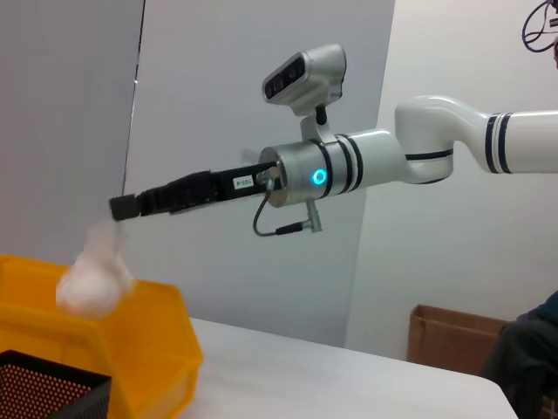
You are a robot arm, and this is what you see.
* **far object the point at (240, 379) vs the cardboard box located at (452, 332):** the cardboard box located at (452, 332)
* **the point at (371, 271) distance to camera:** 302.7 cm
* **farther item, the point at (330, 230) vs the point at (437, 386):** the point at (330, 230)
* **farther from camera (the point at (31, 127) vs the point at (507, 290)):** the point at (507, 290)
* **range to the point at (289, 235):** 88.3 cm
